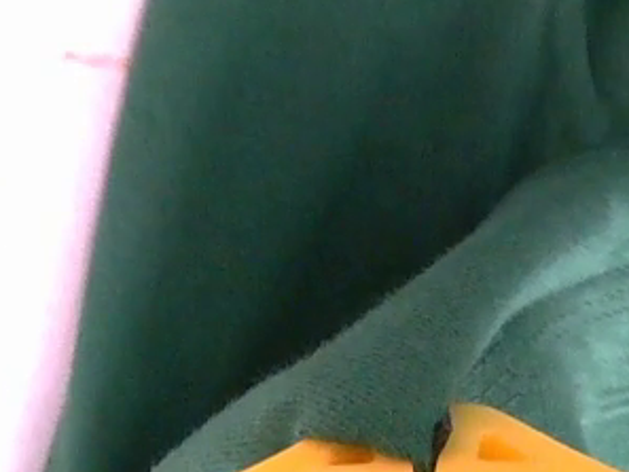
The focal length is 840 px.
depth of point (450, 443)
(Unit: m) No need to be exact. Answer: approximately 0.08 m
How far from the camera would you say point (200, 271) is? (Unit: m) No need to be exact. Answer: approximately 0.17 m
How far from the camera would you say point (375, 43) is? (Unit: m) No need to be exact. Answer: approximately 0.15 m
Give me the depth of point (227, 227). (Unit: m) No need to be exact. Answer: approximately 0.16 m
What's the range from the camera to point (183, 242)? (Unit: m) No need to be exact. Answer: approximately 0.16 m
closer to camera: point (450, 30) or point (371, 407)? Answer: point (371, 407)
